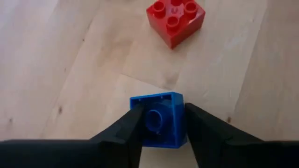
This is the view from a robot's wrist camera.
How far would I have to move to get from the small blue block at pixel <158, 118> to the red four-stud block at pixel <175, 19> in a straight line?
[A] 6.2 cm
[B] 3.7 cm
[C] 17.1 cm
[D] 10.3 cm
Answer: [A]
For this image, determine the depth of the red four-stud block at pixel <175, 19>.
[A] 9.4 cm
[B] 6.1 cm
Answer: [A]
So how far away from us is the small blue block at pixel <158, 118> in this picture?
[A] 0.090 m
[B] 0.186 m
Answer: [A]
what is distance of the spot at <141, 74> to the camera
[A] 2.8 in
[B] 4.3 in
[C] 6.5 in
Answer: [B]
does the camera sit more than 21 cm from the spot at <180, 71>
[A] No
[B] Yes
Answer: [A]
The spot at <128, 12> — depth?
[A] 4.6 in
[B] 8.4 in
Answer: [A]
